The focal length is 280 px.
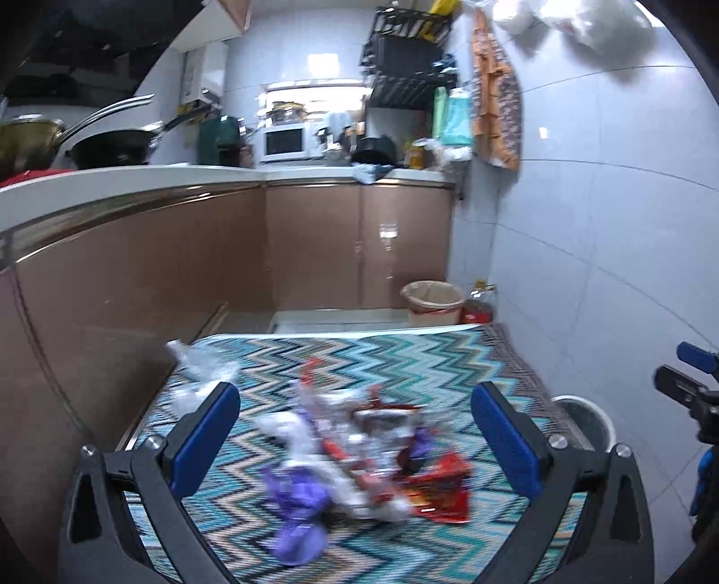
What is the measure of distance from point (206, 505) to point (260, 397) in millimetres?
174

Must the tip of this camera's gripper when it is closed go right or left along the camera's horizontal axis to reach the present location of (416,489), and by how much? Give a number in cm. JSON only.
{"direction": "right", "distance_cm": 5.9}

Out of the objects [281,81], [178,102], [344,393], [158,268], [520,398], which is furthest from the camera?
[281,81]

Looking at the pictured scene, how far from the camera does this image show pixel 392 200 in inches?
48.18

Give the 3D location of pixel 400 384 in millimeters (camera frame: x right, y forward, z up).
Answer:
(64, 377, -118)

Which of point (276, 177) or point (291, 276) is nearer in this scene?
point (276, 177)

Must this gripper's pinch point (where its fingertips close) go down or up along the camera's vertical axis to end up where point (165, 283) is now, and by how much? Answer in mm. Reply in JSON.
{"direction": "up", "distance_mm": 71}

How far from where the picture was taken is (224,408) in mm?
92

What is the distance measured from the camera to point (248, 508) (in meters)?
0.197

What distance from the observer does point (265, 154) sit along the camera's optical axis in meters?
1.549

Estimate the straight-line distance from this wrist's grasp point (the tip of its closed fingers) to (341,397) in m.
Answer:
0.170

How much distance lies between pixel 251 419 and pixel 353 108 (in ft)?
6.316

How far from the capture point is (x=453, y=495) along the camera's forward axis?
19.9cm

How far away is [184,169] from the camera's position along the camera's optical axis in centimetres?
45.6

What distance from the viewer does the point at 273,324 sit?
1.384 m

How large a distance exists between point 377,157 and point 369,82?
484mm

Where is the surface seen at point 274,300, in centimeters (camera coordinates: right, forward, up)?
(-42.8, 140.3, 1.0)

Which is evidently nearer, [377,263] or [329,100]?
[377,263]

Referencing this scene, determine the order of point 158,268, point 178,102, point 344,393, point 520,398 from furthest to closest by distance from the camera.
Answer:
point 178,102
point 158,268
point 520,398
point 344,393

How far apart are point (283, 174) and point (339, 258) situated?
489 millimetres

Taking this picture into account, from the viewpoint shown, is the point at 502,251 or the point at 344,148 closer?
the point at 502,251

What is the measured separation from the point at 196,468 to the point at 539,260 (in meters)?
1.070

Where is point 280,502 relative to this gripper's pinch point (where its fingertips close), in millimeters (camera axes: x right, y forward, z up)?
(-60, 42, -125)

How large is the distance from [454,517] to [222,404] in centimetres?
23.9

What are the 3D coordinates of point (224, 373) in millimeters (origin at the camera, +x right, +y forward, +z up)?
(-194, 363, -105)

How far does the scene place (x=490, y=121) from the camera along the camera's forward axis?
0.846 metres

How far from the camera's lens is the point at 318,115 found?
1562 millimetres
